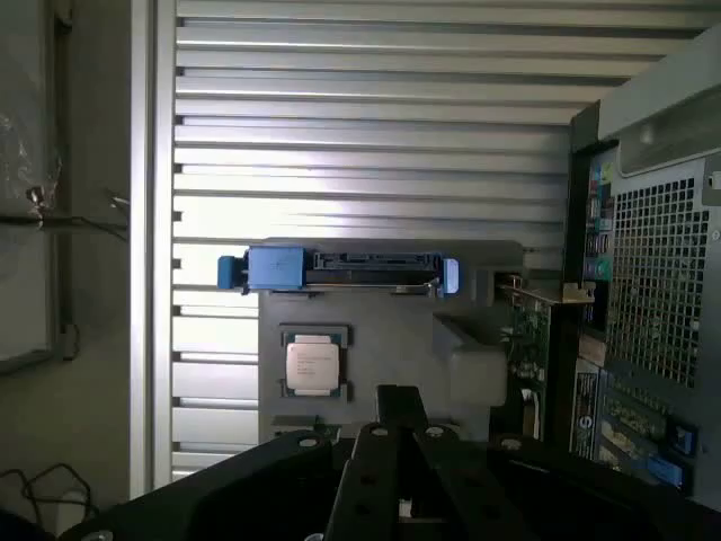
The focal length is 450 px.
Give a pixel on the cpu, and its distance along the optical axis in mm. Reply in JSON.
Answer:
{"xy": [314, 365], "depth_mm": 355}

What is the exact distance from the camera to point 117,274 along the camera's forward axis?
119.7 centimetres

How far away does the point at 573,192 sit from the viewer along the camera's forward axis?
345mm

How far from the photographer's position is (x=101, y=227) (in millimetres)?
584

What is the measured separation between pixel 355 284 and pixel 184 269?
21.8 centimetres

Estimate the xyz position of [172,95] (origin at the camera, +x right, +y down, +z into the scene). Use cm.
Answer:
(-15.6, -15.1, 36.8)

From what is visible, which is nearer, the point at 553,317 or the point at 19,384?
the point at 553,317

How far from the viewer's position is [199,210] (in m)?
0.37

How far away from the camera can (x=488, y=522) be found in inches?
2.84

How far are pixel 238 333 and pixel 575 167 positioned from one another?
0.30 metres

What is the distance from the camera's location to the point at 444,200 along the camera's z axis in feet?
1.21

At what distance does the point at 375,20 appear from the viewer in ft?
1.19

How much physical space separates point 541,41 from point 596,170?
12.0 centimetres

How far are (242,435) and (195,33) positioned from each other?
343 millimetres

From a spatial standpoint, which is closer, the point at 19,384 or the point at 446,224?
the point at 446,224

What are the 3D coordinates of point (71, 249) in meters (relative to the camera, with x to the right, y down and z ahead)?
(-0.787, -0.071, 1.200)

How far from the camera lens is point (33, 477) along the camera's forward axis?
49.04 inches

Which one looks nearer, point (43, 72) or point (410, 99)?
point (410, 99)
